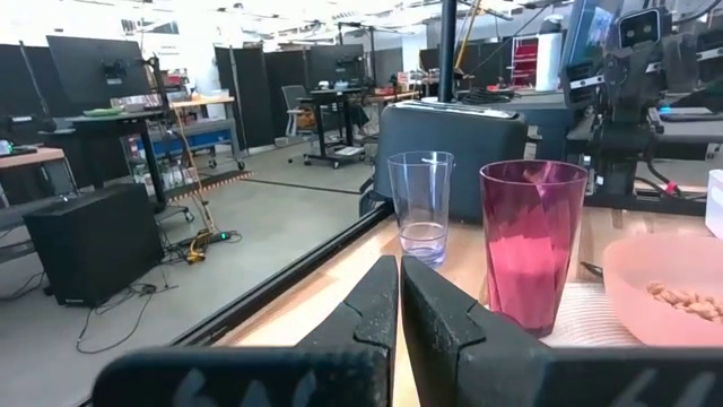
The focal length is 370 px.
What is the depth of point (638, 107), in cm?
55.8
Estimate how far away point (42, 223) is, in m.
1.87
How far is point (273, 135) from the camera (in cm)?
540.2
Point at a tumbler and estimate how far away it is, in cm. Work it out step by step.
Location: (531, 243)
Edges: (485, 239), (570, 252)
Size in pixels = sqrt((570 - 485)^2 + (252 - 239)^2) = 86 px
Actual size ≈ 7.2 cm
Distance = focal length * actual size / size in pixels = 370 * 7.2 / 86 = 31.0 cm
